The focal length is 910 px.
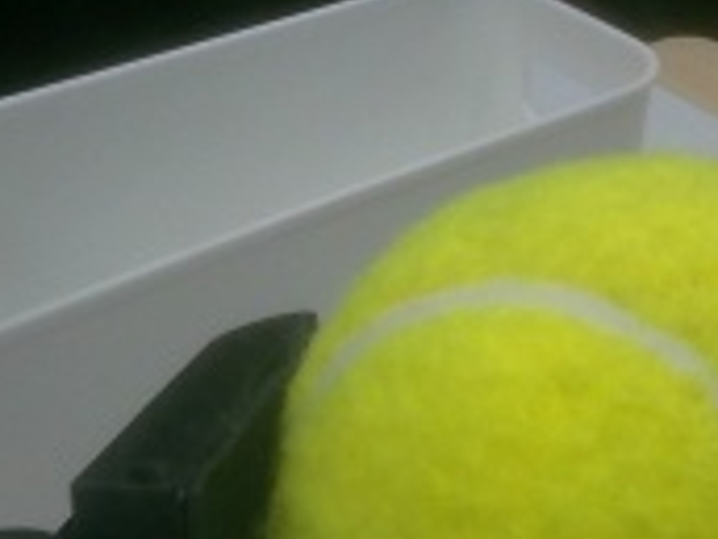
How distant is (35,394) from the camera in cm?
19.4

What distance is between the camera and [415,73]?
0.315 metres

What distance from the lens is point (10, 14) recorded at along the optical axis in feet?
3.497

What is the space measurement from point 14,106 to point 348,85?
98mm

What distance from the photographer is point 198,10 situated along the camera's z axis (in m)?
1.148

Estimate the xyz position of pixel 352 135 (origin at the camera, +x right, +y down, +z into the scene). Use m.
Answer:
(-0.001, -0.045, 0.313)

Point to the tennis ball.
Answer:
(657, 499)

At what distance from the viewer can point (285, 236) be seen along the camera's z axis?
8.02 inches

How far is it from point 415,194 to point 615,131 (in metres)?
0.063

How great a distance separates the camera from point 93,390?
0.201 meters

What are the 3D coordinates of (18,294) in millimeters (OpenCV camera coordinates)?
(-93, 8, 279)

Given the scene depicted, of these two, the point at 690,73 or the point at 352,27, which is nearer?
the point at 352,27

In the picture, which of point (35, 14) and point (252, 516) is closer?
point (252, 516)

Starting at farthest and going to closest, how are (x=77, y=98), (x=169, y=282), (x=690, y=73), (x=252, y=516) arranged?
(x=690, y=73), (x=77, y=98), (x=169, y=282), (x=252, y=516)

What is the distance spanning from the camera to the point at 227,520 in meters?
0.071

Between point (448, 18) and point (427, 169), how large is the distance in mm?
114

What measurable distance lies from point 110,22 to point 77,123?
903 millimetres

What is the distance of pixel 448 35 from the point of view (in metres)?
0.313
